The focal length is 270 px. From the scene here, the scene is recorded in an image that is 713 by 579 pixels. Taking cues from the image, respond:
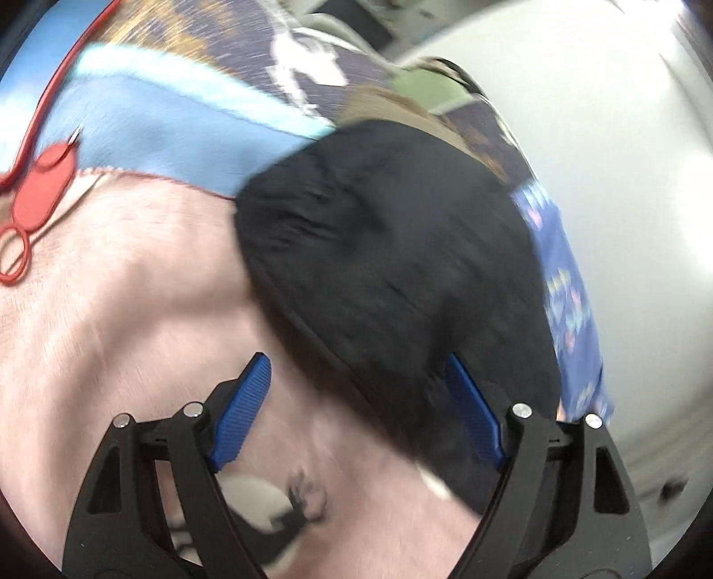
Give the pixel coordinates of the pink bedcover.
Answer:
[112,334]

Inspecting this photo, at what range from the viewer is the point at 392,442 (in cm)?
19.4

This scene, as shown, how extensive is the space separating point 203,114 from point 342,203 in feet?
0.395

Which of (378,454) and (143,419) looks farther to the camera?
(378,454)

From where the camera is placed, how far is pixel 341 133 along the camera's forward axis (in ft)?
0.522

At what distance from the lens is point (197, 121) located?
0.436 ft

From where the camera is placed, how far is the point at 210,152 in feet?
0.457

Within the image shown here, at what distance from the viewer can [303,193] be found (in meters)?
0.140

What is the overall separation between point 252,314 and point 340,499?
0.134 m

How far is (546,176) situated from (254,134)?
4.134 ft

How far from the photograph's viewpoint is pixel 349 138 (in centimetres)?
15.7

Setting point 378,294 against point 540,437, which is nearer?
point 540,437

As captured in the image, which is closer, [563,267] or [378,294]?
[378,294]

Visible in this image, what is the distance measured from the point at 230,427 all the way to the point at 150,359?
0.053m

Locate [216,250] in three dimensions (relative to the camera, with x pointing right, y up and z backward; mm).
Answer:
(-76, 18, -134)

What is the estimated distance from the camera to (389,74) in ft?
3.096

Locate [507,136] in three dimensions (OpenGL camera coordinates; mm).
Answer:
(642, 626, -923)

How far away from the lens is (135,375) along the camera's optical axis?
8.0 cm
